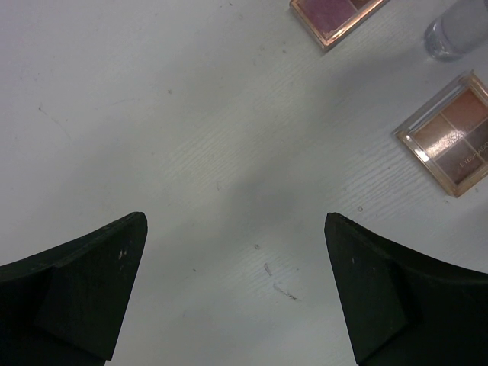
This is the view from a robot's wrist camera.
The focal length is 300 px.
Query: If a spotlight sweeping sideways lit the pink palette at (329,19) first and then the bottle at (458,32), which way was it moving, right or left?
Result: Right.
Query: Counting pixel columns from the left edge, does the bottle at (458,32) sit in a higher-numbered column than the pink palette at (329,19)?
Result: Yes.
